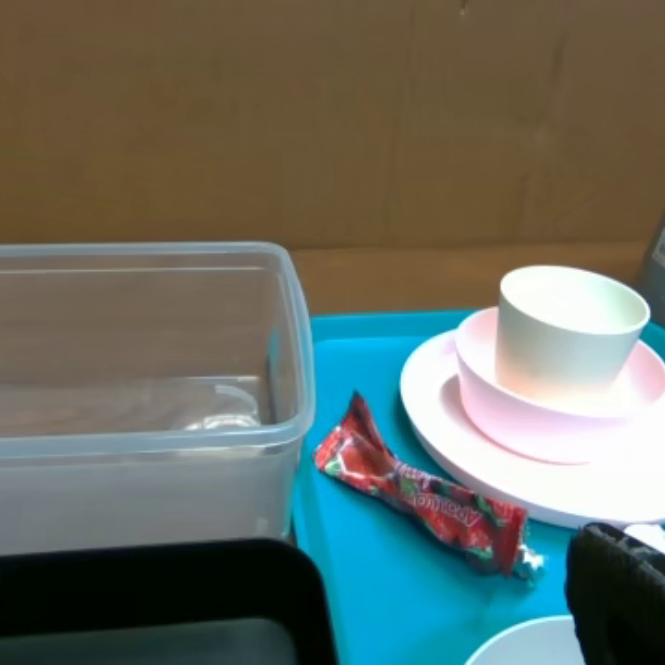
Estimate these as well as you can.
[request] Suppose a fan blew on the red wrapper seen at <477, 523> from the side that faces the centre of the picture. Which way would it get pushed, left or right?
[reply] right
[request] Which side of the gripper, from the camera's view, would an incorrect description put the red wrapper seen at <477, 523> on, right or left?
[reply] left
